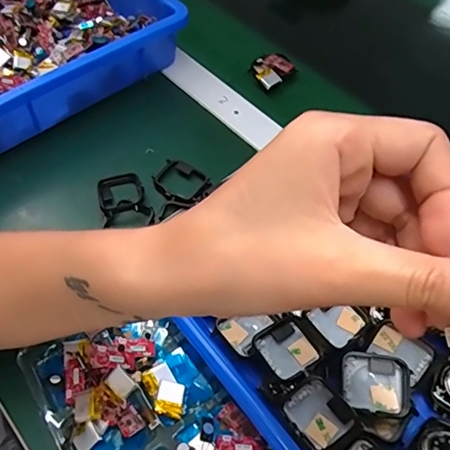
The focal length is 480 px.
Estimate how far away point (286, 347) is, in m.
0.302
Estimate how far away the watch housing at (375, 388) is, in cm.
29.8
